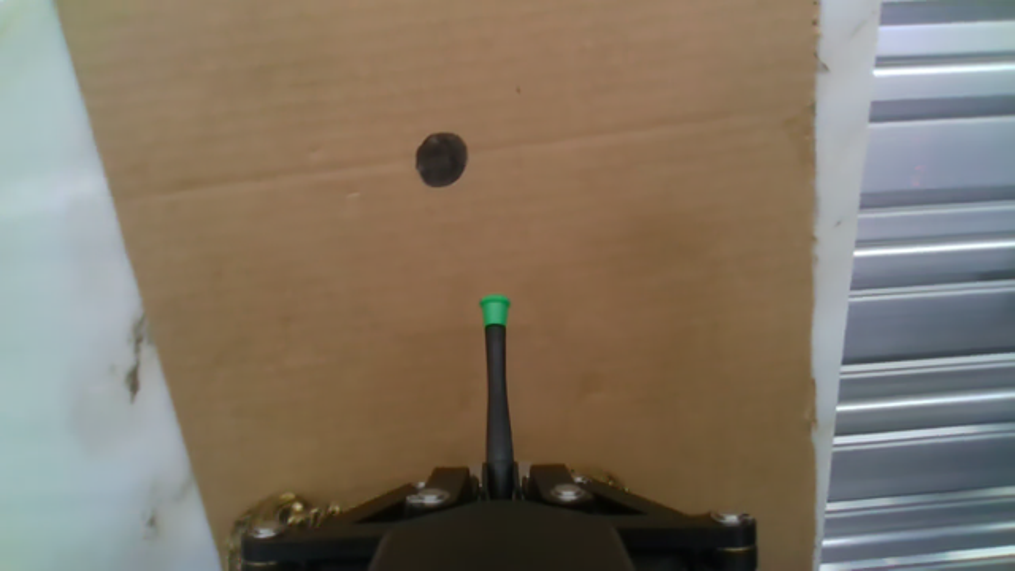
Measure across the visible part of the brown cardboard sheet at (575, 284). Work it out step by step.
Physical size ≈ 29.3 cm
Endpoints: (140, 284), (811, 284)
Apparent size = 811 - 140 = 671 px
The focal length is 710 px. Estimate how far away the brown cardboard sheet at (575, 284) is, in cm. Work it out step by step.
Depth = focal length · physical size / apparent size = 710 · 29.3 / 671 = 31.0 cm
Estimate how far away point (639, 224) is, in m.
0.309
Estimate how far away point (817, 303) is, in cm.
33.2
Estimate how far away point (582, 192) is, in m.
0.302
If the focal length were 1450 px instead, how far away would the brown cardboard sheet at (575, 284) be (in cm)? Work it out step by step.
Depth = focal length · physical size / apparent size = 1450 · 29.3 / 671 = 63.3 cm
